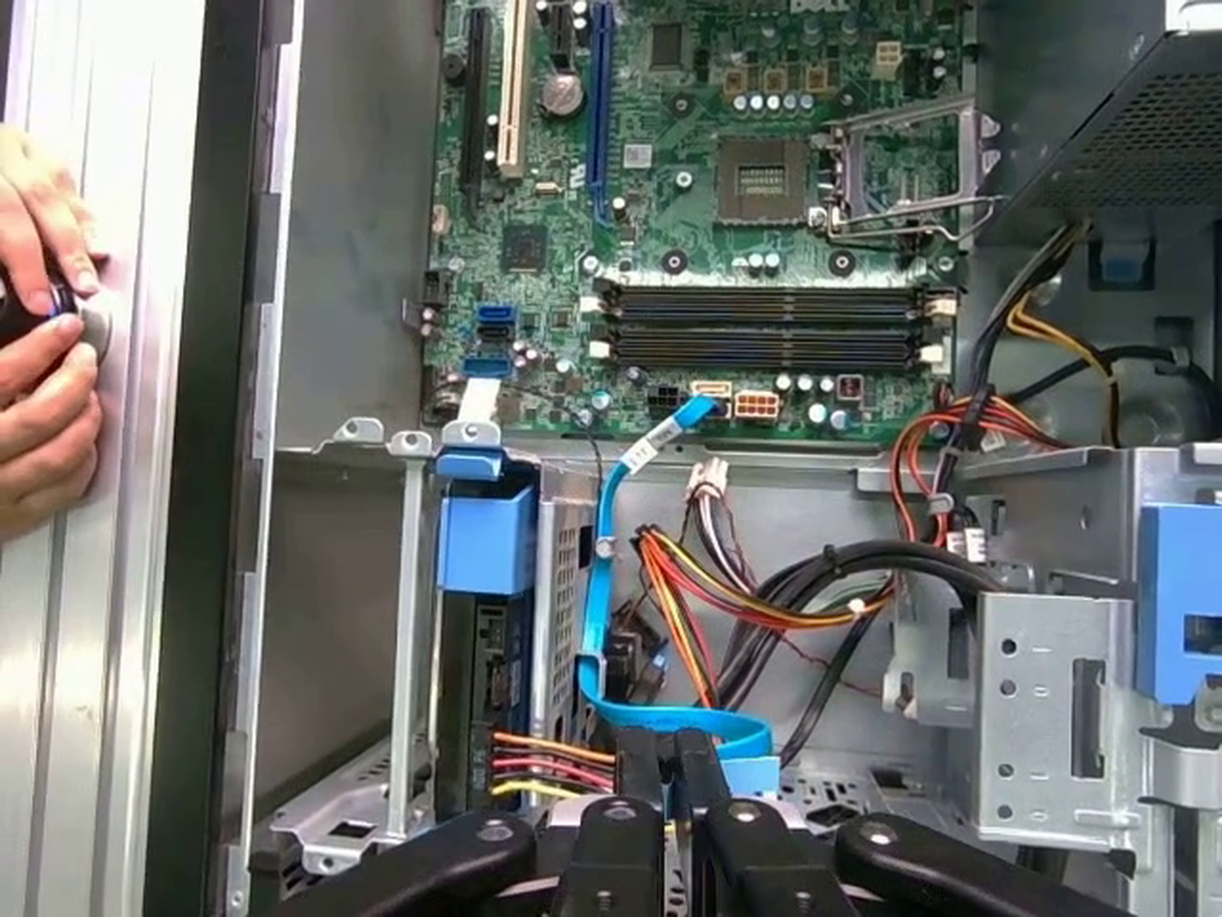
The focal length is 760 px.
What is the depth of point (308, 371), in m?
0.280
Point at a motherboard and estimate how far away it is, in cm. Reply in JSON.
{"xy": [694, 191], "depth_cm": 35.5}
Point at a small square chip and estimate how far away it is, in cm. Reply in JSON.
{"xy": [524, 243], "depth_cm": 36.4}
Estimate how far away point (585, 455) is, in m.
0.362
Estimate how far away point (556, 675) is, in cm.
23.7
